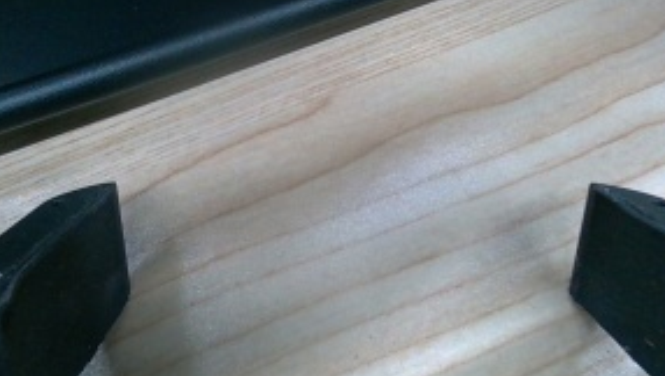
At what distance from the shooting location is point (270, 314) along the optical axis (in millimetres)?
132

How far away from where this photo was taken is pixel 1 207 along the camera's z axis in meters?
0.14

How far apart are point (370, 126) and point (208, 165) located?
0.163 feet

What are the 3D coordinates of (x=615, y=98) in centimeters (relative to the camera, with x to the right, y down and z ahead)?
(8.6, -2.7, 15.9)

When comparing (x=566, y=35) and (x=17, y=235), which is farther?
(x=566, y=35)

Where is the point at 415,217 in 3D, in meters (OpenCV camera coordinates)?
(0.023, 0.008, 0.143)

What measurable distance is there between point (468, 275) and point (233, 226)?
65 millimetres

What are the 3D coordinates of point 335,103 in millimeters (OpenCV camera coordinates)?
(1, -26, 154)

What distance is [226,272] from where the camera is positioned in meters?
0.14

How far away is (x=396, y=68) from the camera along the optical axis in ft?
0.52

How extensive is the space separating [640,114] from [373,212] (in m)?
0.09

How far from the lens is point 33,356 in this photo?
0.226ft

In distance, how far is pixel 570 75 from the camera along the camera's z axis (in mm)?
161

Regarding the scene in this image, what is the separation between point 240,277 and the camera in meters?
0.14

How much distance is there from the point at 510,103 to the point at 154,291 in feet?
0.39

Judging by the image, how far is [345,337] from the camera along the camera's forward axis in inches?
5.15

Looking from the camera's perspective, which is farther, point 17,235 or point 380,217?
point 380,217

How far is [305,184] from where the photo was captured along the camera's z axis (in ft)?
0.47

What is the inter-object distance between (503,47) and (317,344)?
0.11 m

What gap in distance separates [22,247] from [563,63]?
157mm
